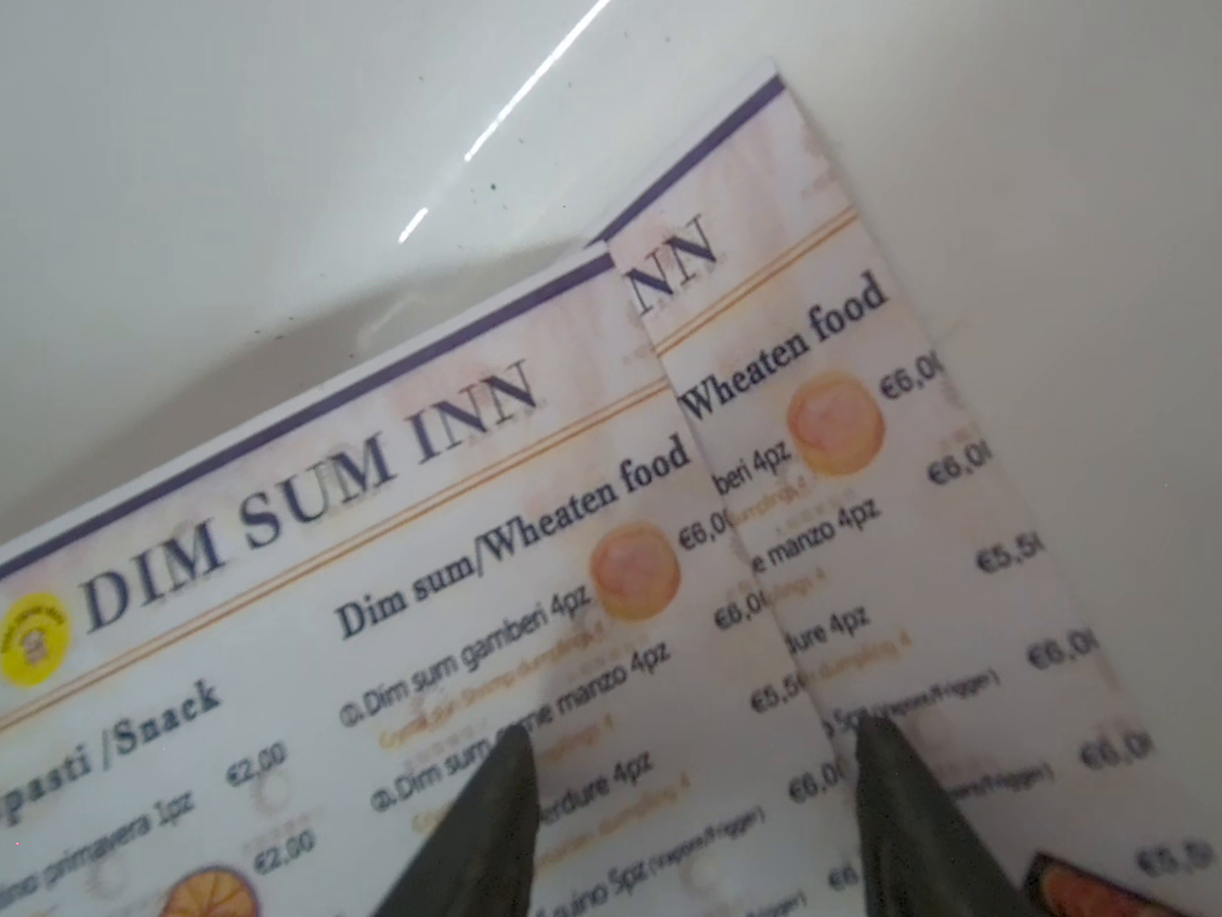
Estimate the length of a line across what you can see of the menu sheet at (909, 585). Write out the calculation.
Real size ≈ 3.7 cm
Opposite edges: (787, 651), (1033, 519)
Size in the image = √((1033 − 787)² + (651 − 519)²) = 279 px
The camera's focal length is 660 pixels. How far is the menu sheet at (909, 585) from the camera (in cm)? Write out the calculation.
Depth = focal length × real size / size in the image = 660 × 3.7 / 279 = 8.8 cm
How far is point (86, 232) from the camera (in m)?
0.104
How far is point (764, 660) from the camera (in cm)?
9.4
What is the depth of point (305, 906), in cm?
9.7
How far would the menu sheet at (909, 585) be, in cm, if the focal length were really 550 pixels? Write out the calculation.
Depth = focal length × real size / size in the image = 550 × 3.7 / 279 = 7.3 cm
